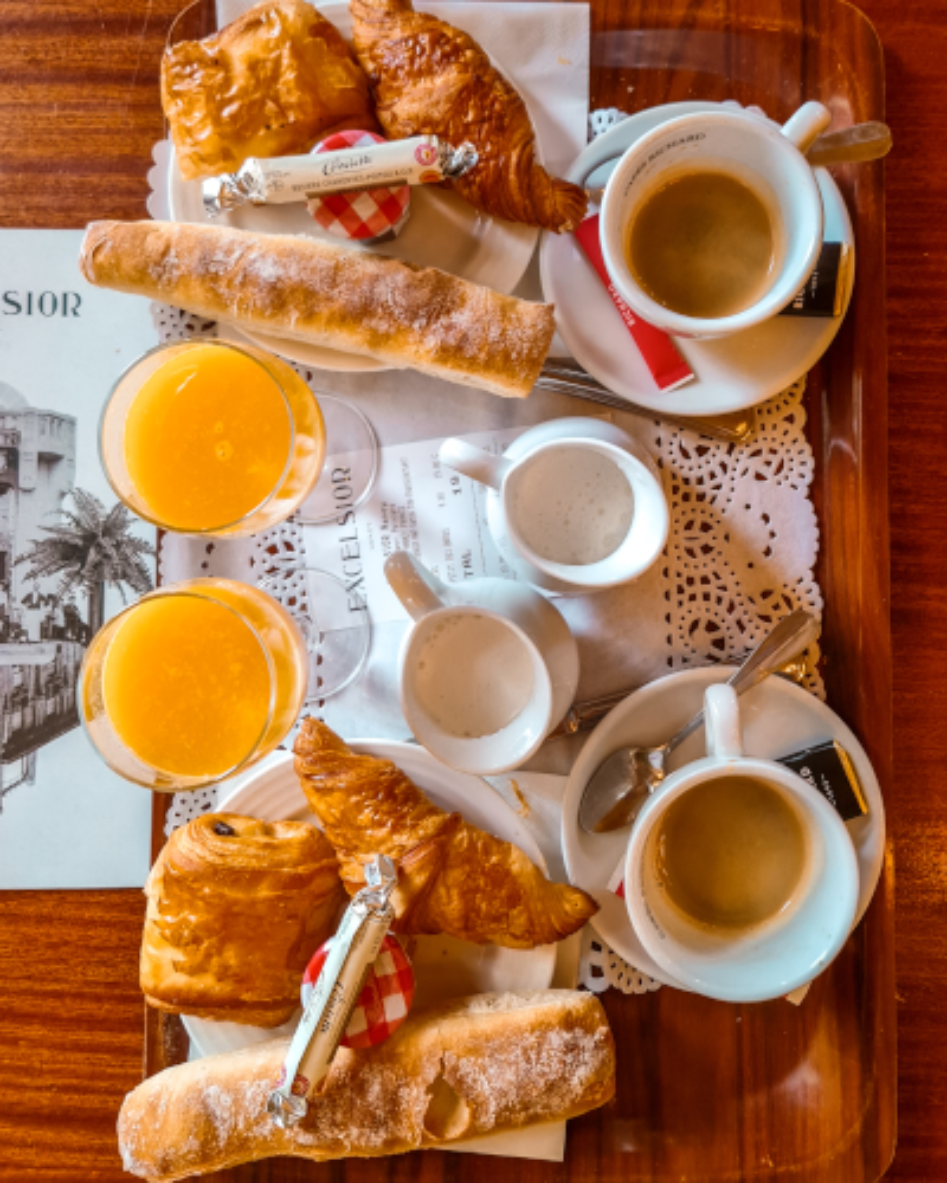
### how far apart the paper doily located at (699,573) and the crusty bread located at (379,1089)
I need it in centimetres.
28

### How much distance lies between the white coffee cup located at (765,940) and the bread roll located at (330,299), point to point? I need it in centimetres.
34

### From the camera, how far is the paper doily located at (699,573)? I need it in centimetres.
68

